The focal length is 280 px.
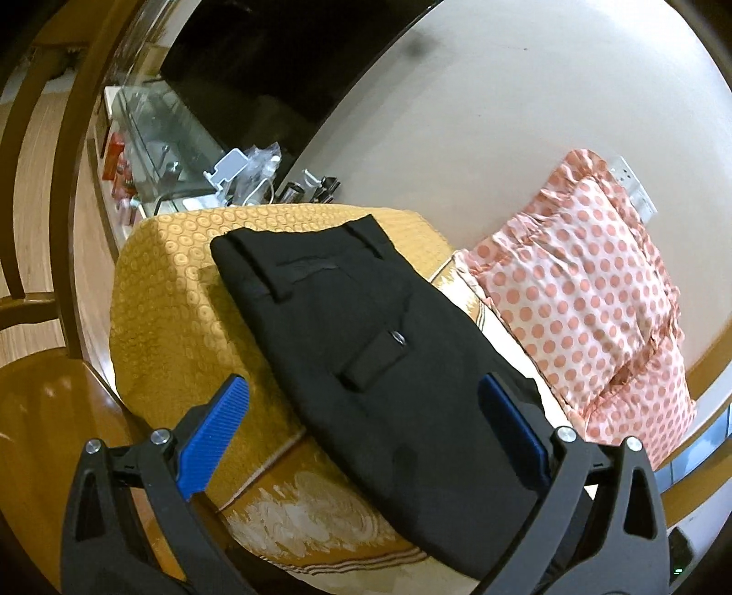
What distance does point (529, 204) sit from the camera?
515mm

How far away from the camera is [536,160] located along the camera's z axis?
484 millimetres

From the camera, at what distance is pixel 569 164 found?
440 millimetres

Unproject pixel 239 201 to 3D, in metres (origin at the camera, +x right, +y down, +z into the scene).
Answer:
(-0.279, -0.224, 0.557)

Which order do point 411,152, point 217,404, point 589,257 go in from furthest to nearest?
point 411,152 → point 589,257 → point 217,404

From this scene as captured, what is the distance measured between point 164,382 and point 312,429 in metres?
0.165

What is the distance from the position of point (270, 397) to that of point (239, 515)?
18.1cm

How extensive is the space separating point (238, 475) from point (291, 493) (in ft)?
0.180

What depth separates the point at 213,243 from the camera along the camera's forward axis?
12.7 centimetres

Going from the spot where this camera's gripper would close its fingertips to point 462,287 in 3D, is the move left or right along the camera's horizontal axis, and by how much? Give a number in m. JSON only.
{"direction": "right", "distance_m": 0.158}

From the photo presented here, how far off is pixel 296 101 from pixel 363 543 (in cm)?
72.6

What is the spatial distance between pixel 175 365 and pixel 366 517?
0.493 ft

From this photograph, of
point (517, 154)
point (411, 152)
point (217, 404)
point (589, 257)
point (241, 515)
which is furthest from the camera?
point (411, 152)

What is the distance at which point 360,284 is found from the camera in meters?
0.186

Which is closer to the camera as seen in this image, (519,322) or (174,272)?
(174,272)

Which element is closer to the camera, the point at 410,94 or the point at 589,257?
the point at 589,257

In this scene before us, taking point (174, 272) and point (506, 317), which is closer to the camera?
point (174, 272)

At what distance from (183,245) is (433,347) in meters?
0.176

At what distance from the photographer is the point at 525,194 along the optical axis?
1.706ft

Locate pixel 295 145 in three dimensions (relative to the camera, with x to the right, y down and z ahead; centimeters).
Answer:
(-15.3, -34.5, 54.3)

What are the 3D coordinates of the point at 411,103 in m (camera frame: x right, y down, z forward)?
(0.116, -0.487, 0.562)

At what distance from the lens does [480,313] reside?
0.421 metres

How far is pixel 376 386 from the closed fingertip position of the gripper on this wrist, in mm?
11

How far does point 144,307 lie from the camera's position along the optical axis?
0.155 meters

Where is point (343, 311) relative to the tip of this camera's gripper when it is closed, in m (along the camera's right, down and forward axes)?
(-0.011, -0.030, 0.025)

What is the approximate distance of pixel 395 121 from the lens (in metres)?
0.595

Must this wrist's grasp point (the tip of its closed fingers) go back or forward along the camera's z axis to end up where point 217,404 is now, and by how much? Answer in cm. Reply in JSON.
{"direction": "back", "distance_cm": 4.8}
